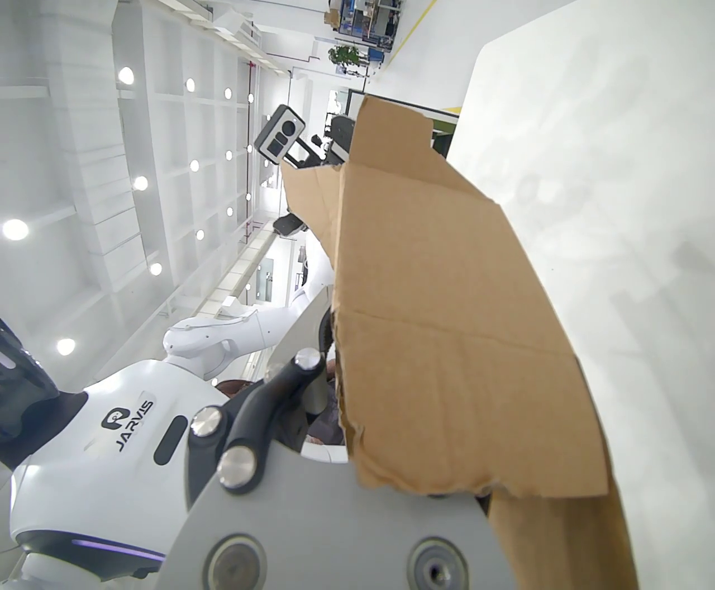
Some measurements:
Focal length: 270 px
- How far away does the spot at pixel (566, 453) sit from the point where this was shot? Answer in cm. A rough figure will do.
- The depth is 6 cm.
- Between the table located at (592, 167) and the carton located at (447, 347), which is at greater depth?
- My answer is the table.
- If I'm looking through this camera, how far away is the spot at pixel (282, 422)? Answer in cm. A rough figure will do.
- Looks like 7 cm.
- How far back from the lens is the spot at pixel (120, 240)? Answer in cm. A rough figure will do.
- Maybe 420 cm.
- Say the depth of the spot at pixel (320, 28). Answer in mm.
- Estimated at 4610 mm.
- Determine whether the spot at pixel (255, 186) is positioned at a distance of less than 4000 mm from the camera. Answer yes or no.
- No
